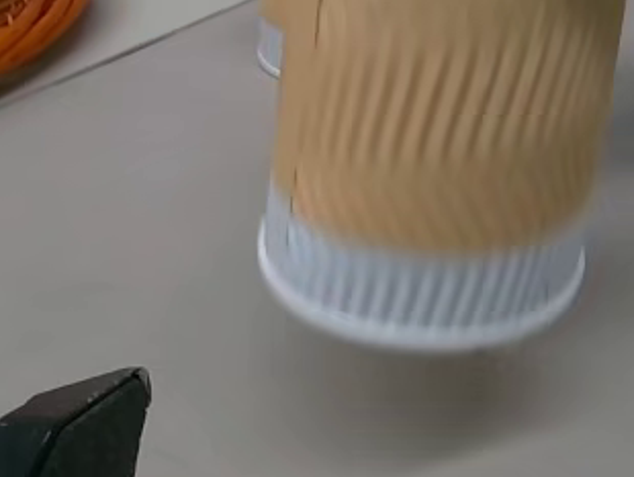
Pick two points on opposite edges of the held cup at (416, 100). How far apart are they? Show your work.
Physical span ~ 6.5 cm
Edges: (279, 99), (610, 103)
Span in pixels = sqrt((610 - 279)**2 + (103 - 99)**2) = 331 px
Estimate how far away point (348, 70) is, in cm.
14.6
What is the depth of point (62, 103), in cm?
32.7
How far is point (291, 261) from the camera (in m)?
0.166
